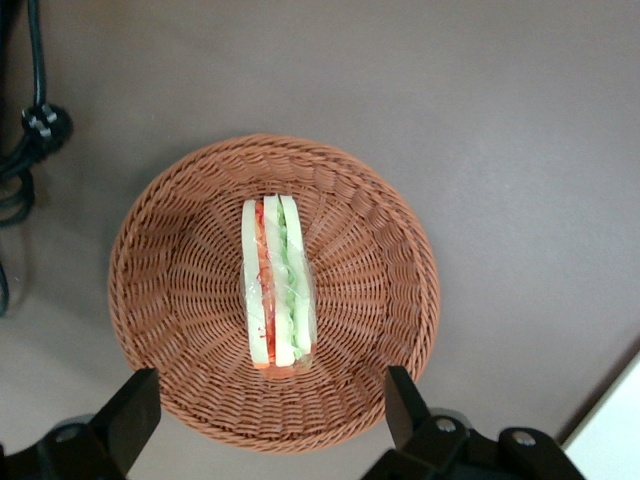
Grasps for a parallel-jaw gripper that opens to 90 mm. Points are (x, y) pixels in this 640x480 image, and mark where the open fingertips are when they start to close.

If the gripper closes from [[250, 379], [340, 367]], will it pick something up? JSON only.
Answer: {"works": false, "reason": "slips"}

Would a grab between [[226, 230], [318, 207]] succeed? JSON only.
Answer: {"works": false, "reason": "slips"}

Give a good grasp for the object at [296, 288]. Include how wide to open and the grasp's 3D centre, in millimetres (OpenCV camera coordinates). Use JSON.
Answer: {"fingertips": [[233, 289], [323, 274]], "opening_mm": 73, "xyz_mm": [-35, 29, 306]}

